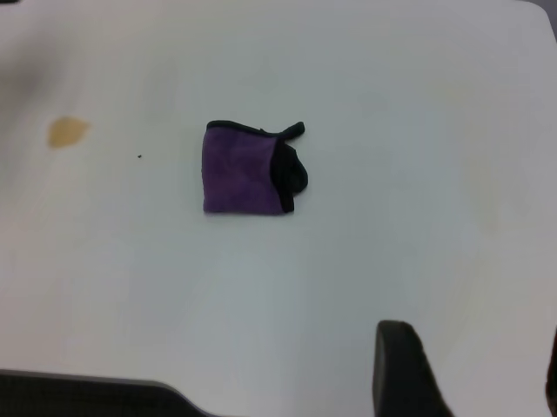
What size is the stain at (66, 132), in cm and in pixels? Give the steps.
Actual size ≈ 4.1 cm
Opposite edges: (49, 132), (85, 132)
Apparent size = 85 − 49 = 36 px
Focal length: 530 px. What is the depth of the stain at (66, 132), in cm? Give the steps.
Distance = focal length × actual size / apparent size = 530 × 4.1 / 36 = 60.4 cm
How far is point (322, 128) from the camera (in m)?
0.624
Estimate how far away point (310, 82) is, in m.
0.664
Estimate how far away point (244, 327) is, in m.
0.492
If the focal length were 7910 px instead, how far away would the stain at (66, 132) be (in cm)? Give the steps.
Distance = focal length × actual size / apparent size = 7910 × 4.1 / 36 = 900.9 cm
